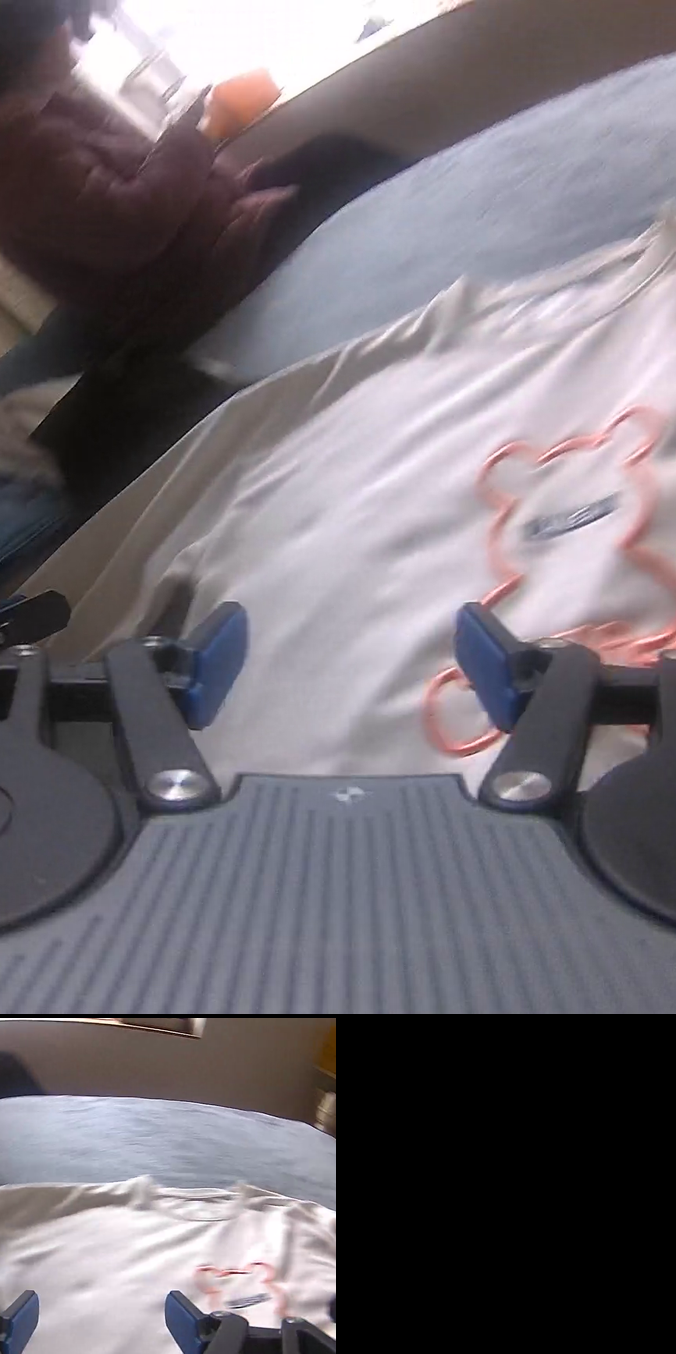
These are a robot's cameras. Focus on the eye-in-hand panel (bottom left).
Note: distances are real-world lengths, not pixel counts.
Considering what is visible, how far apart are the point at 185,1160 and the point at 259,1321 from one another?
1.156 feet

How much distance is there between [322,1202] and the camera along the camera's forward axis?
61.8cm

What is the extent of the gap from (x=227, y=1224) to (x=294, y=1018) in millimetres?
1500

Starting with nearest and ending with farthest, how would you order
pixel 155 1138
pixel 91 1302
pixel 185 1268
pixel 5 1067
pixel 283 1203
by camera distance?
pixel 91 1302, pixel 185 1268, pixel 283 1203, pixel 155 1138, pixel 5 1067

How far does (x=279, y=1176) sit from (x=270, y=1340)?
0.612m

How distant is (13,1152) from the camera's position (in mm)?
534

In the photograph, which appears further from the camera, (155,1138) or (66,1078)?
(66,1078)

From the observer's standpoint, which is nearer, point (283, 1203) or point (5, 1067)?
point (283, 1203)

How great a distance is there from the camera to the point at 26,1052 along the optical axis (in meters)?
1.298

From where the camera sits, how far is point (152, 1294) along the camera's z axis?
1.110 feet

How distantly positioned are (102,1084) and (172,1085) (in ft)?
1.067

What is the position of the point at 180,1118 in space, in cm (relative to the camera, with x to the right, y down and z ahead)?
(3.2, -16.3, 81.1)

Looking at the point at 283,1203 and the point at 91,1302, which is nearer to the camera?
the point at 91,1302

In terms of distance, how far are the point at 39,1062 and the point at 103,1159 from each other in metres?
1.017

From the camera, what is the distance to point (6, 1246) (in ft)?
1.098

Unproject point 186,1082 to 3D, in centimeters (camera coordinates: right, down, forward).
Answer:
(10.0, -49.5, 157.0)

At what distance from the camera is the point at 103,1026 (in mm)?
1360

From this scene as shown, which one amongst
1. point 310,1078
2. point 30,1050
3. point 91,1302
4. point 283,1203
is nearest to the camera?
point 91,1302

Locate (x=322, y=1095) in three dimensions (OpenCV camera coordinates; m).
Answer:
(0.866, -0.505, 1.684)

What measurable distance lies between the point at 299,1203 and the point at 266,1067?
4.158 ft

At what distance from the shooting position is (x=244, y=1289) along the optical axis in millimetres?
375

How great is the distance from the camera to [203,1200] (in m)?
0.516

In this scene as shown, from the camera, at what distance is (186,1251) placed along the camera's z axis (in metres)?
0.408
